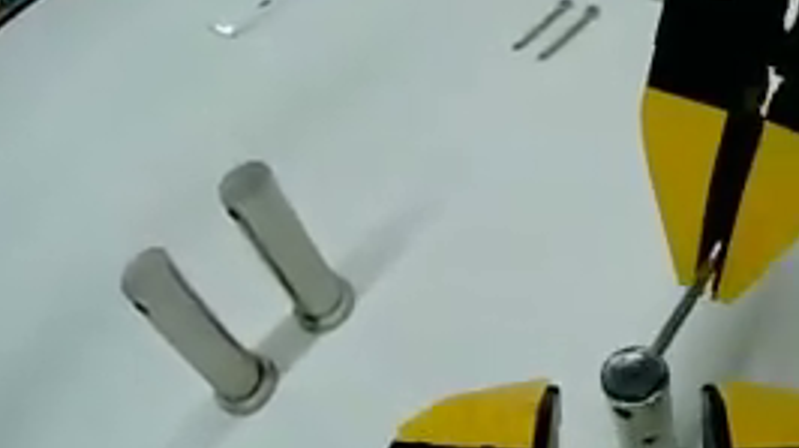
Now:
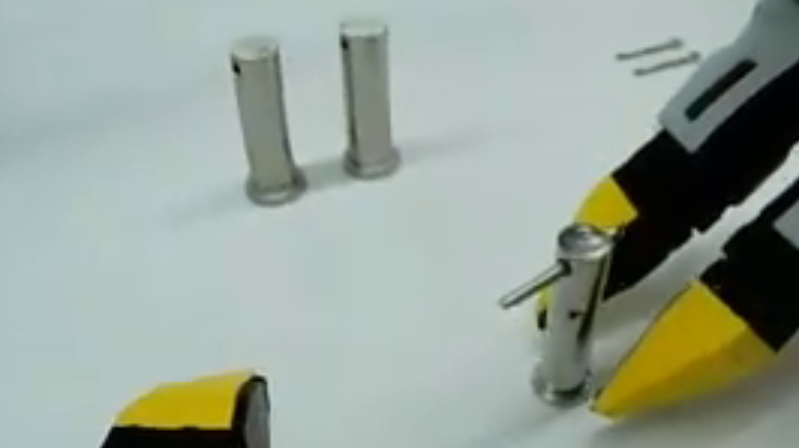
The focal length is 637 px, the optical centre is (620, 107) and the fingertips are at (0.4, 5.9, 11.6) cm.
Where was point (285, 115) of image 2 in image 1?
[209, 310]
